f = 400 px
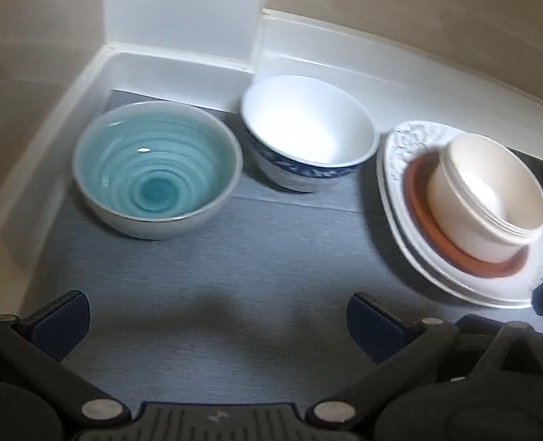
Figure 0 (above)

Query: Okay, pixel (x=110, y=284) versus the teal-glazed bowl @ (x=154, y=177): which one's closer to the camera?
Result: pixel (x=110, y=284)
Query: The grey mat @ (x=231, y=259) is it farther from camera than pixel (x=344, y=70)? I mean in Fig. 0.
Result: nope
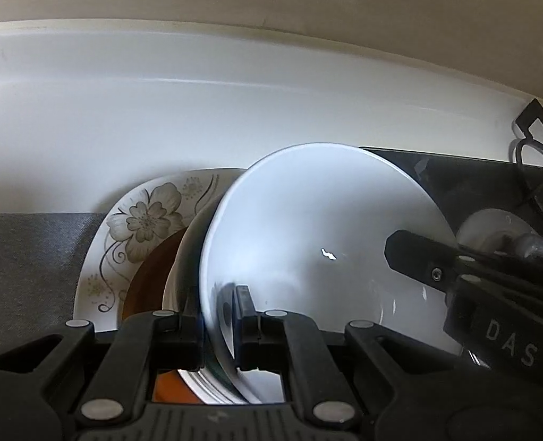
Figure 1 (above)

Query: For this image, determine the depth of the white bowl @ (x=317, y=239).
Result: roughly 186 millimeters
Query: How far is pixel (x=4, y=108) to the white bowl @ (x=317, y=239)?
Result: roughly 295 millimeters
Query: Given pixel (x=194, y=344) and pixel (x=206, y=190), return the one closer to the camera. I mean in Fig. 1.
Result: pixel (x=194, y=344)
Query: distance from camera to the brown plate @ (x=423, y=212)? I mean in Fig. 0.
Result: roughly 334 millimeters
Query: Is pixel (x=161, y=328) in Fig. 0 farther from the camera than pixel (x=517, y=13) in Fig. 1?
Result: nope
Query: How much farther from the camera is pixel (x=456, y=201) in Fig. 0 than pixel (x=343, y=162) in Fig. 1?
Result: 138 millimeters
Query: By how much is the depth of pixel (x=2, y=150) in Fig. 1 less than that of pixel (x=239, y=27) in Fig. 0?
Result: 75 millimeters
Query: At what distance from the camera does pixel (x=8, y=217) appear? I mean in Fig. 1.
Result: roughly 233 millimeters
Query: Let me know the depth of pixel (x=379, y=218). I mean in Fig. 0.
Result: roughly 351 millimeters
